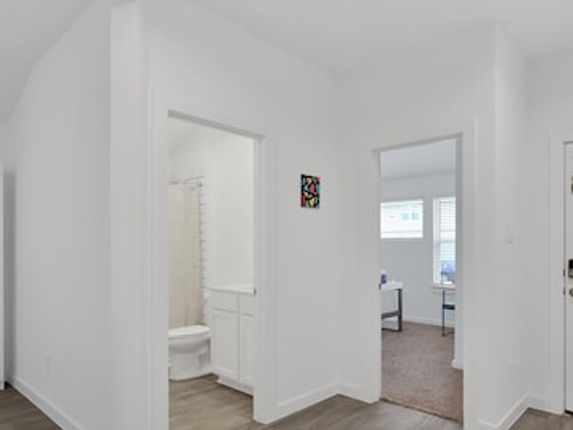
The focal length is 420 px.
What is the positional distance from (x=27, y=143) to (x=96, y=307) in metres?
1.85

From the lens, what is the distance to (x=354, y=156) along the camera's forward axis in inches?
134

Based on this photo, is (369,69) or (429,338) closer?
(369,69)

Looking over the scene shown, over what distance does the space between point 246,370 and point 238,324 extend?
38 centimetres

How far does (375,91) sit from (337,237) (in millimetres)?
1192

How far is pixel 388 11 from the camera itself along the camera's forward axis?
2.66m

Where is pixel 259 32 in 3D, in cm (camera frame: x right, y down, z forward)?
(-15, -123, 302)

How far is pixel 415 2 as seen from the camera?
2530 millimetres

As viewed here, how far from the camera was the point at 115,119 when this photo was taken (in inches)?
90.1

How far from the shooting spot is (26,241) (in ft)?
12.2

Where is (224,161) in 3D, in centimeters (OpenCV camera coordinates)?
(-61, -55, 462)

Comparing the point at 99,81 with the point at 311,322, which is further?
the point at 311,322

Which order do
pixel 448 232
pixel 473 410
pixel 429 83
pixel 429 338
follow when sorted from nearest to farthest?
pixel 473 410
pixel 429 83
pixel 429 338
pixel 448 232

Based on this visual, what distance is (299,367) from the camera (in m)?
3.05

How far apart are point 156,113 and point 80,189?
787 mm

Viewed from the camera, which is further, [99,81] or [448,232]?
[448,232]

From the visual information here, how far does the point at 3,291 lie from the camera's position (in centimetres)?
399

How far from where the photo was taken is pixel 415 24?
2763mm

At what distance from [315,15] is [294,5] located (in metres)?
0.16

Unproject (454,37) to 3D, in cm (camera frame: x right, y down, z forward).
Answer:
(117, -121, 285)

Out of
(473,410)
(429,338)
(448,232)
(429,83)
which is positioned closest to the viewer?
(473,410)

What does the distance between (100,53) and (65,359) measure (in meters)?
1.95

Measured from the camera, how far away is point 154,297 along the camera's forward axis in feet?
7.59
